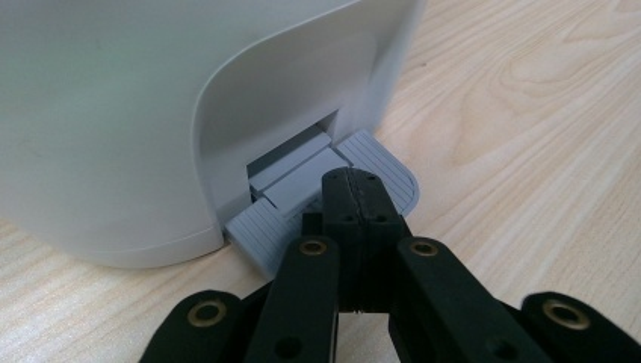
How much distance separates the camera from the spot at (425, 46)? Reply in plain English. The depth of the spot at (425, 46) is 20.8 cm.
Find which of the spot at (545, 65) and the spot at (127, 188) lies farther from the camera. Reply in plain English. Of the spot at (545, 65) and the spot at (127, 188), the one farther from the camera is the spot at (545, 65).
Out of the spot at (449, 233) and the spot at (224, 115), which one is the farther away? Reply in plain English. Out of the spot at (449, 233) and the spot at (224, 115), the one further from the camera is the spot at (449, 233).
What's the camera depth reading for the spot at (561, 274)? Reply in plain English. Along the camera's viewing axis, the spot at (561, 274) is 12.2 cm out.
